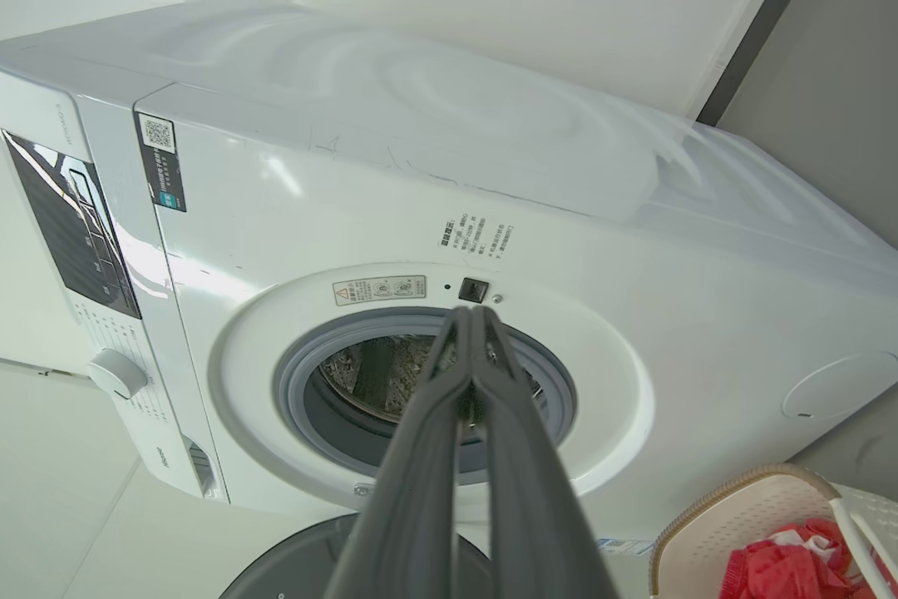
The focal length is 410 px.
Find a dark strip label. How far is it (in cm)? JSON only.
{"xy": [160, 162], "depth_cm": 27.0}
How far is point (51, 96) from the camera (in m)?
0.246
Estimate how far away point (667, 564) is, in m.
0.529
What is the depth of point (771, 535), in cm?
48.7
